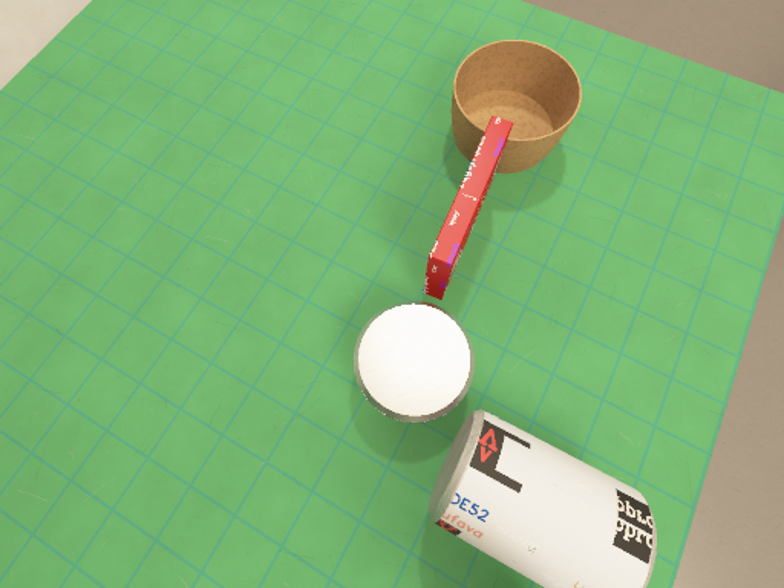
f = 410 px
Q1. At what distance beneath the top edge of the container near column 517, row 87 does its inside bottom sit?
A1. 5 centimeters

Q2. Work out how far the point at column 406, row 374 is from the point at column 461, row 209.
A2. 12 centimeters

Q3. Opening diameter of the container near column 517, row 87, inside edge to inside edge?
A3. 10 centimeters

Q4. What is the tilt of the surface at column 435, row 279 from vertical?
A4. 0°

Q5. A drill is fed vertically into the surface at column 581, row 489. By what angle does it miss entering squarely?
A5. 33°

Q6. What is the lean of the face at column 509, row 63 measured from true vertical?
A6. 4°

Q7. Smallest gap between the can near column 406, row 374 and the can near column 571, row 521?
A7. 1 centimeter

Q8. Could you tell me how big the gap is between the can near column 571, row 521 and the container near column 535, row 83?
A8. 20 centimeters

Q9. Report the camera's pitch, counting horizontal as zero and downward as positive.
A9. 72°

